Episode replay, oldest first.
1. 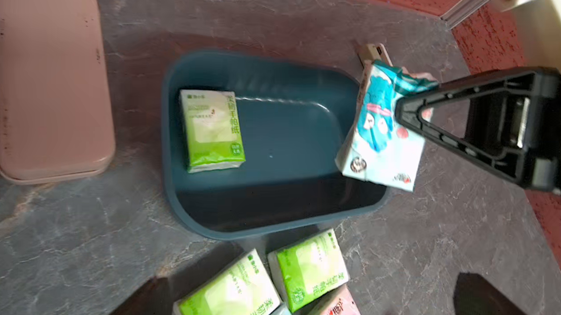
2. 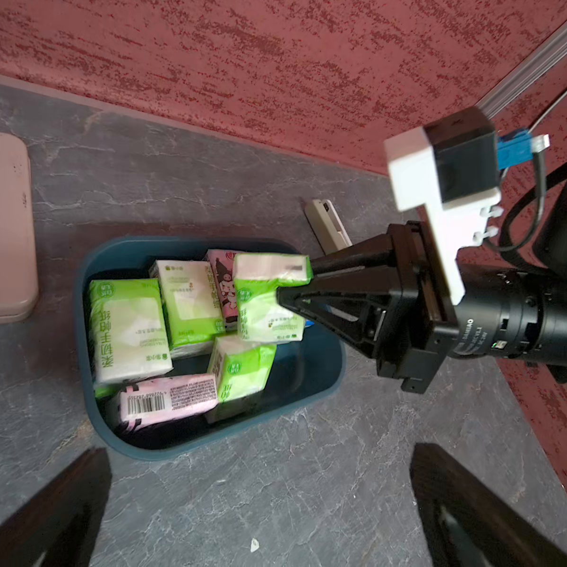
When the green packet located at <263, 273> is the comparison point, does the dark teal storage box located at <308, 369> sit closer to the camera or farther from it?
farther

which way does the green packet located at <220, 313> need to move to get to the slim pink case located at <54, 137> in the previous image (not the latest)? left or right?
left

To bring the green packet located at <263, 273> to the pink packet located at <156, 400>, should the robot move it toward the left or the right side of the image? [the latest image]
left

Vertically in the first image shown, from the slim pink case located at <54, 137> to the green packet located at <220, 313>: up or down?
down

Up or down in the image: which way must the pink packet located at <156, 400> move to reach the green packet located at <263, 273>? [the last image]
up

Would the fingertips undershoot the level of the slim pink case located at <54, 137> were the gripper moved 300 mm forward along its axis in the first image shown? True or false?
false

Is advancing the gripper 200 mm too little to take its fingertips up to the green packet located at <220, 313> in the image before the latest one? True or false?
false

